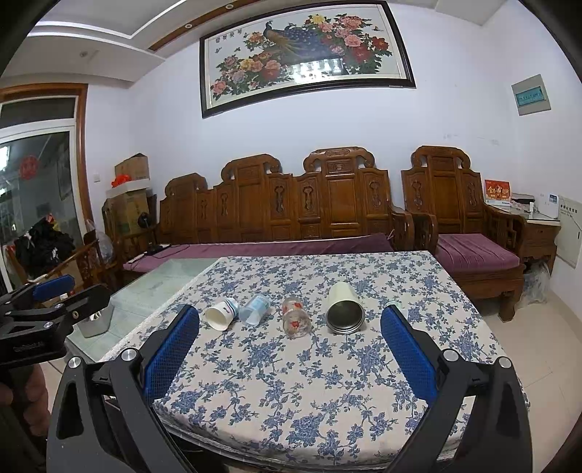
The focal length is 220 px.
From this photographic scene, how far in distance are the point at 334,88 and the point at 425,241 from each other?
50.56 inches

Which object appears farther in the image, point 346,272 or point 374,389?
point 346,272

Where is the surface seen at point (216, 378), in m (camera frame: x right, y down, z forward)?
(-0.150, 0.271, 0.381)

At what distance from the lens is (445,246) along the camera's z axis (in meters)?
1.055

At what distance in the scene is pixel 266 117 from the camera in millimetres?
1578

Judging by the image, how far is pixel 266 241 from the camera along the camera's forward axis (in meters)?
1.732

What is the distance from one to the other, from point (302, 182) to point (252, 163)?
1.447ft

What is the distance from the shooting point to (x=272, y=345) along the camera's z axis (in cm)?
47.7

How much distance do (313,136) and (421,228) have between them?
1.025m

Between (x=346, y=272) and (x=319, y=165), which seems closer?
(x=346, y=272)

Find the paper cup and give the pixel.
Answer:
(221,315)

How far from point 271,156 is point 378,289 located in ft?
4.478

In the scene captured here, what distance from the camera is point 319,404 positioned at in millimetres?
309

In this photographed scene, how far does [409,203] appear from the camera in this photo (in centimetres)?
142.7

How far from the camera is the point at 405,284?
2.107 ft

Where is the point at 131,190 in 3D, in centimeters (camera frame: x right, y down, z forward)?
(-154.0, -53.6, 173.3)

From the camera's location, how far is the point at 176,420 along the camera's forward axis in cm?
28.8

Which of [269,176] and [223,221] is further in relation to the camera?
[223,221]
